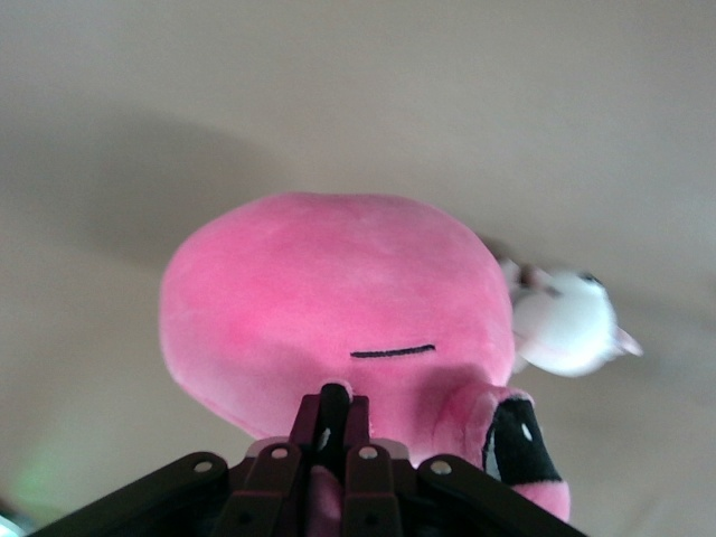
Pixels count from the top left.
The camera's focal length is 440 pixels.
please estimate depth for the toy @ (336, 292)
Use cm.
Estimated at 17 cm.
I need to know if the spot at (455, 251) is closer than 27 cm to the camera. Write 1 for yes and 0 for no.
1
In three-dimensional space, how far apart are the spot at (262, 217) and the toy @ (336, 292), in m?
The distance is about 0.05 m.
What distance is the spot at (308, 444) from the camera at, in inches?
The camera is 5 in from the spot at (308, 444).
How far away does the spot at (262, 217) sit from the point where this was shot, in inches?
Depth: 8 in.
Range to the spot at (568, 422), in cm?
Close to 71 cm.
